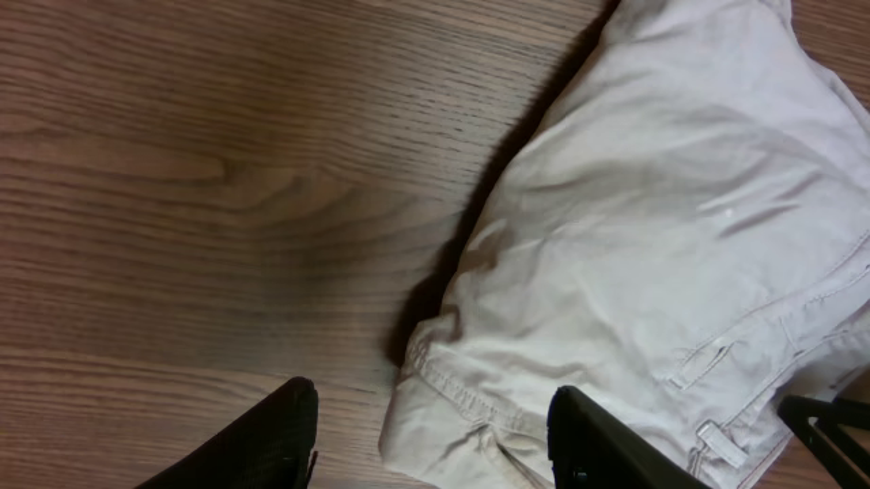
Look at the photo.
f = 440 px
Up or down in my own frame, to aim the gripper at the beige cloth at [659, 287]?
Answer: Down
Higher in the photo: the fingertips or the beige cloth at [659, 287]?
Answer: The beige cloth at [659, 287]
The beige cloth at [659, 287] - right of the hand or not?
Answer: Yes
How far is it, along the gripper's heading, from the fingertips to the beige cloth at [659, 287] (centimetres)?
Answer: 12 centimetres
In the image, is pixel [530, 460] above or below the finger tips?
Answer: Below
